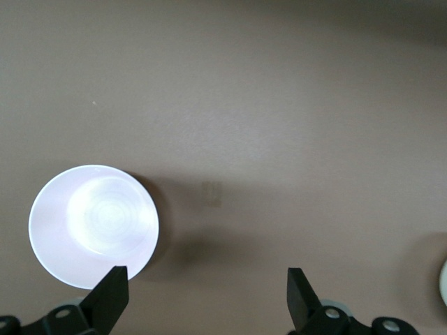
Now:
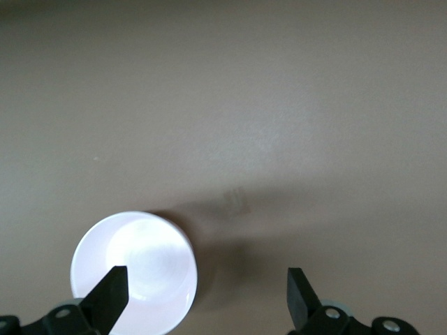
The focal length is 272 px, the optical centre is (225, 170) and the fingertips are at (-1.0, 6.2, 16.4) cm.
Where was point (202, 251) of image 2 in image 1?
[165, 226]
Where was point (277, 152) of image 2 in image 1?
[263, 164]
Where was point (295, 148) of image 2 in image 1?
[279, 166]
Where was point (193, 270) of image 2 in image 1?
[151, 240]
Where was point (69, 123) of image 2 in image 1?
[79, 57]
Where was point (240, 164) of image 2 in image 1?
[227, 162]
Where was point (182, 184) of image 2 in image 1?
[168, 159]
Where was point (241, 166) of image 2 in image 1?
[227, 164]
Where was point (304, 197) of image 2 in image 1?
[271, 210]
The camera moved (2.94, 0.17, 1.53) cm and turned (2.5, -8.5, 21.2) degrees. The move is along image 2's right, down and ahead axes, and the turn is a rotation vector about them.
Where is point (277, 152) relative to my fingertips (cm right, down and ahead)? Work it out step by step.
In image 1: (263, 164)
Lens distortion: small
With the camera's turn undone = (263, 164) rotated by (-2.5, 8.5, -21.2) degrees = (302, 154)
Parallax in x = 302 − 277 = 25 px
Pixels from centre = 302 − 225 = 77 px
Depth = (focal length × move right − pixels from centre × move ahead) ÷ parallax = (272 × 2.94 − 77 × 1.53) ÷ 25 = (799.68 − 117.81) ÷ 25 = 681.87 ÷ 25 = 27.3 cm
Right of the camera = (x − centre x) × depth ÷ focal length = (277 − 225) × 27.3 ÷ 272 = 5.2 cm
Down from the camera = (y − centre y) × depth ÷ focal length = (152 − 170) × 27.3 ÷ 272 = -1.8 cm
From the fingertips = (right, down, depth) − fingertips = (5.2, -1.8, 27.3) − (-1.0, 6.2, 16.4) = (6.2, -8.0, 10.9) cm
Is that point where the fingertips would close? no
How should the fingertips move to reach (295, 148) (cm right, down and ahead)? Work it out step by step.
In image 1: (279, 166)
Lens distortion: small
With the camera's turn undone = (279, 166) rotated by (-2.5, 8.5, -21.2) degrees = (318, 150)
Parallax in x = 318 − 295 = 23 px
Pixels from centre = 318 − 225 = 93 px
Depth = (focal length × move right − pixels from centre × move ahead) ÷ parallax = (272 × 2.94 − 93 × 1.53) ÷ 23 = (799.68 − 142.29) ÷ 23 = 657.39 ÷ 23 = 28.6 cm
Right of the camera = (x − centre x) × depth ÷ focal length = (295 − 225) × 28.6 ÷ 272 = 7.4 cm
Down from the camera = (y − centre y) × depth ÷ focal length = (148 − 170) × 28.6 ÷ 272 = -2.3 cm
From the fingertips = (right, down, depth) − fingertips = (7.4, -2.3, 28.6) − (-1.0, 6.2, 16.4) = (8.4, -8.5, 12.2) cm
Is that point where the fingertips would close? no
